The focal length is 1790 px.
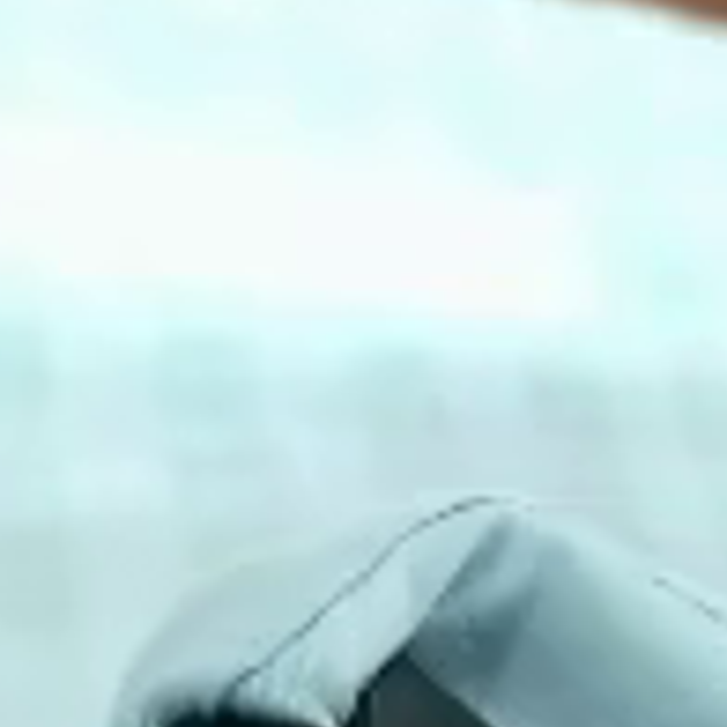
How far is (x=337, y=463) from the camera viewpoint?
60.5 centimetres

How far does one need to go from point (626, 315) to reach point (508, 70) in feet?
0.41

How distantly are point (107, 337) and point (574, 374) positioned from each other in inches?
7.75

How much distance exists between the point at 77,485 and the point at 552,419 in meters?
0.20

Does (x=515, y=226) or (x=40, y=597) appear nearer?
(x=40, y=597)

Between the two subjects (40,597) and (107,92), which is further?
(107,92)

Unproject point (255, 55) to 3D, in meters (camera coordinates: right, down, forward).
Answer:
(-0.042, -0.119, 0.694)

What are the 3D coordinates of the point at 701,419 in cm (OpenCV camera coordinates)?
(13.5, 2.2, 71.5)

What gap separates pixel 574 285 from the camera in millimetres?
720

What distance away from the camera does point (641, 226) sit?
2.494 ft

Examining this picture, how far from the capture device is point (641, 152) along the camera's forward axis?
0.79 m

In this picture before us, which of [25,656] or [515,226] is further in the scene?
[515,226]

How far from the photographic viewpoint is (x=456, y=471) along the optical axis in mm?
631

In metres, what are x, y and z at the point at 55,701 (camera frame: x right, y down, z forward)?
(-0.087, 0.096, 0.502)

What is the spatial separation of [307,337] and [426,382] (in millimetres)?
49

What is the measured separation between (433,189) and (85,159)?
0.486 feet

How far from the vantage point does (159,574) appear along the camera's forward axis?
1.783 feet

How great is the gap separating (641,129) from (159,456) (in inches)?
12.74

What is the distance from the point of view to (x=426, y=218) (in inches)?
27.35

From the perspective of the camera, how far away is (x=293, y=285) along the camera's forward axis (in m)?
0.64

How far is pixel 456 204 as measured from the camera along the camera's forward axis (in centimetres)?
70.7
